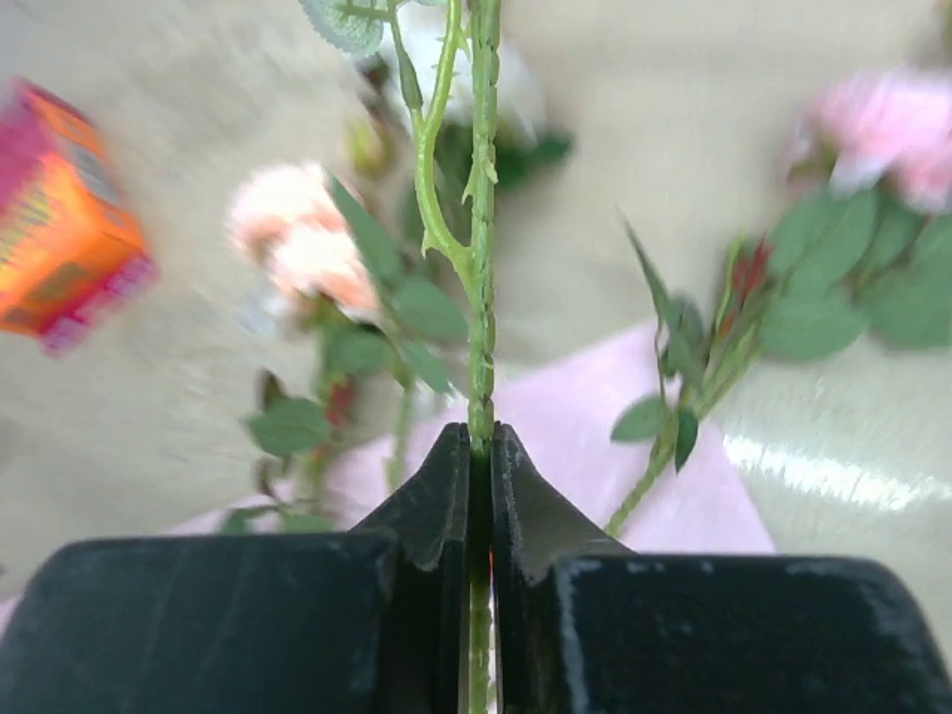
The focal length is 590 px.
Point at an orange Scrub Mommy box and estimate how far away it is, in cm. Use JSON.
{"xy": [75, 253], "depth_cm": 35.2}
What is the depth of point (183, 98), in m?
0.393
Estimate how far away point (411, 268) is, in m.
0.263
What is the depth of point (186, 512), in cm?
34.3
